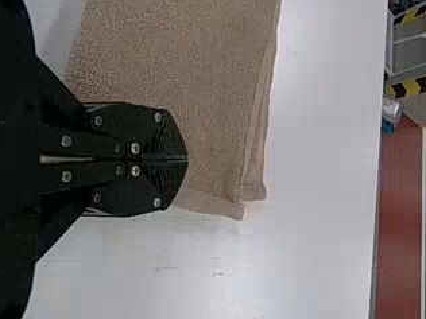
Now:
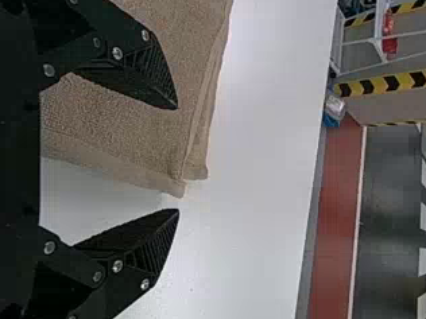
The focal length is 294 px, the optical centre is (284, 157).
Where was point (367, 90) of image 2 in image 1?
[424, 88]
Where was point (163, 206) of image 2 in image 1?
[223, 231]
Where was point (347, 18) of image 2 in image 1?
[395, 15]
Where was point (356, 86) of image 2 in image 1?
[411, 85]
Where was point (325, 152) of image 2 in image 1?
[383, 157]
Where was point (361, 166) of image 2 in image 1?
[424, 169]
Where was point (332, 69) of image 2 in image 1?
[385, 71]
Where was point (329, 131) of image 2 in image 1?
[385, 135]
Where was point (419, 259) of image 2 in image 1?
out of view
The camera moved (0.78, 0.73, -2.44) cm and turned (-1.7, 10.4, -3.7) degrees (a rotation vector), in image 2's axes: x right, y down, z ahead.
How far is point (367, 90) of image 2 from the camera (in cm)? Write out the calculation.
Match in image 1: (424, 88)
Lens distortion: small
Without the rotation = (424, 88) rotated by (1.7, -10.4, 3.7) degrees = (368, 91)
Shift in x = 368 - 367 = 1 px, too small to triangulate
Depth by eye: about 235.1 cm
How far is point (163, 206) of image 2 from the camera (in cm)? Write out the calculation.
Match in image 1: (223, 231)
Lens distortion: small
Without the rotation = (223, 231) rotated by (1.7, -10.4, 3.7) degrees = (160, 220)
Shift in y = 220 - 206 = 14 px
Pixels from centre = 220 - 157 = 63 px
Depth = (focal length * move down - pixels from centre * move ahead) / shift = (294 * 0.73 - 63 * (-2.44)) / 14 = (214.62 - (-153.72)) / 14 = 368.34 / 14 = 26.3 cm
